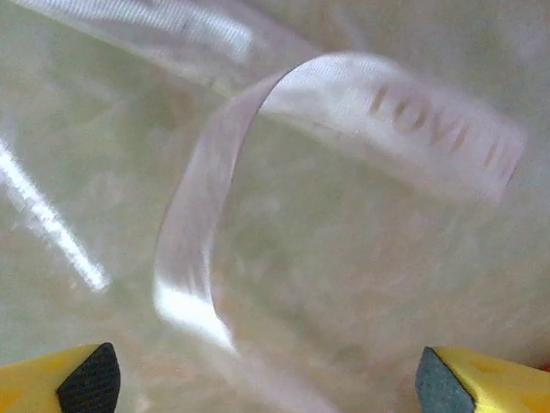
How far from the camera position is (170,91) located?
0.123m

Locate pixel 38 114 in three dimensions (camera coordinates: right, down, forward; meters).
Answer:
(-0.069, -0.027, 0.117)

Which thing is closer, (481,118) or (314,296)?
(481,118)

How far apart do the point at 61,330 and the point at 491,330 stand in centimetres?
22.7

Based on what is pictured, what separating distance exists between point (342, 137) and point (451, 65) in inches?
1.70

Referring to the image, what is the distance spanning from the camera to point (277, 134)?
139mm

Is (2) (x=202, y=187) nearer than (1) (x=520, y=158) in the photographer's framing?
Yes

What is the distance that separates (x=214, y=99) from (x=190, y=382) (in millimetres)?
141

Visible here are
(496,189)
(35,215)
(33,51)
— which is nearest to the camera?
(33,51)

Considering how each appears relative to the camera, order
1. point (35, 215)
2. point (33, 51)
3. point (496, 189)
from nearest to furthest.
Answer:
point (33, 51) < point (35, 215) < point (496, 189)

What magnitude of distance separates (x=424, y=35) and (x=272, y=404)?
0.196m

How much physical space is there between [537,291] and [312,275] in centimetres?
13.9

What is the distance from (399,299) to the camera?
203 mm

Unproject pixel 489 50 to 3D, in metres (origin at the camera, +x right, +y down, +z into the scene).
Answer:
(0.073, -0.053, 0.141)

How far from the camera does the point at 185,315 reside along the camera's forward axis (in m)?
0.174

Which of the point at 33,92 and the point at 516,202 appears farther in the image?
the point at 516,202

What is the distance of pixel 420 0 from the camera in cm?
12.6

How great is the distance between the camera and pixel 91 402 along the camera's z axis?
0.085 m

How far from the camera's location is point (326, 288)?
7.32 inches

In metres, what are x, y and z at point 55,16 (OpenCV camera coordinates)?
(-0.057, -0.049, 0.105)

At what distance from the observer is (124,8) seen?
0.355 feet

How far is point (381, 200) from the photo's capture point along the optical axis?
166 mm

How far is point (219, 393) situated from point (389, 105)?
0.533ft
